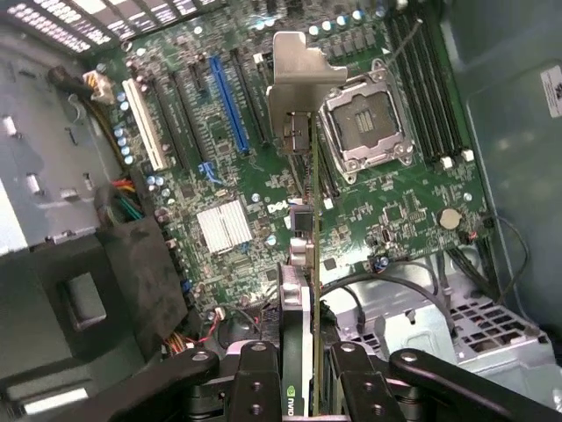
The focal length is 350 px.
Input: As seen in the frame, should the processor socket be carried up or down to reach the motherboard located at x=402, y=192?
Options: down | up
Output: down
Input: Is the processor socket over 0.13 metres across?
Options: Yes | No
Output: No
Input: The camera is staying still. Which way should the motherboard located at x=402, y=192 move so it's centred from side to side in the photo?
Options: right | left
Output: left
